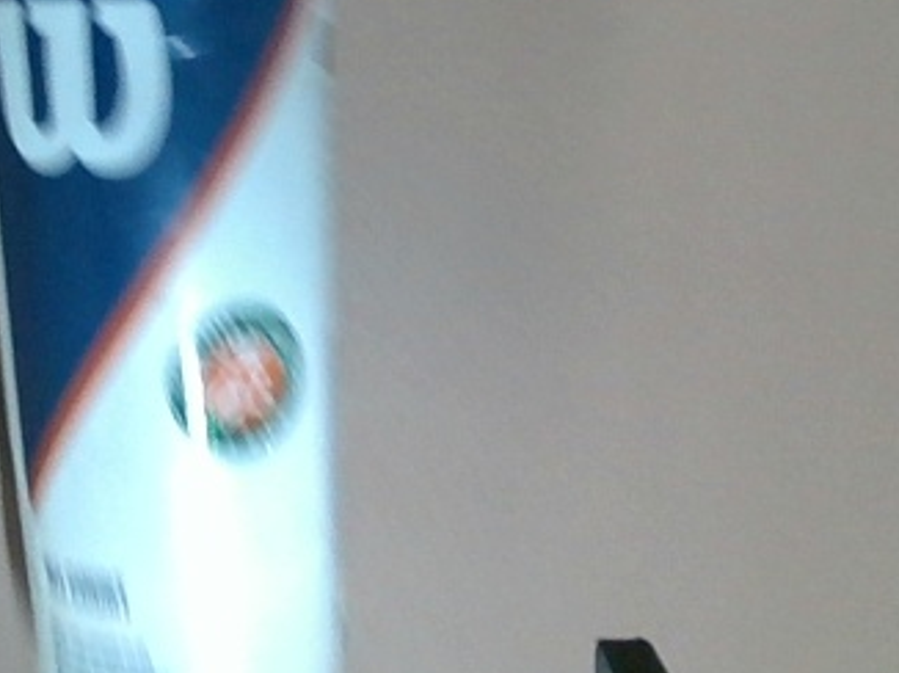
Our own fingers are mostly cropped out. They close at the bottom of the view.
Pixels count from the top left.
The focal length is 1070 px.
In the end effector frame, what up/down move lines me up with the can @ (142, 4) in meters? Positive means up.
+0.104
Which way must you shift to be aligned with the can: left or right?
left
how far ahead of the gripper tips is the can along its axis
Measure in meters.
0.039
